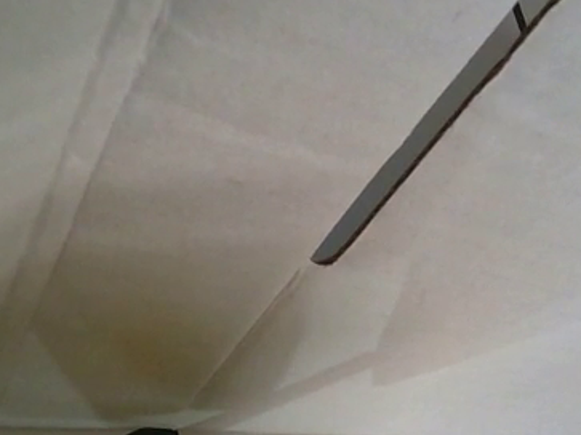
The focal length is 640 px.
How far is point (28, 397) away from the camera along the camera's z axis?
9.1 cm

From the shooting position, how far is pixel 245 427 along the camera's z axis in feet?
0.356

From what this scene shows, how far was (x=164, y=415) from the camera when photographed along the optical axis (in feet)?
0.331

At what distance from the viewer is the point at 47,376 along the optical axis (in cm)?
9.3

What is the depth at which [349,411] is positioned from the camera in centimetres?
11.6

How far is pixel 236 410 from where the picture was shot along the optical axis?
0.353 feet

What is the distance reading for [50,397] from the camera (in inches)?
3.63
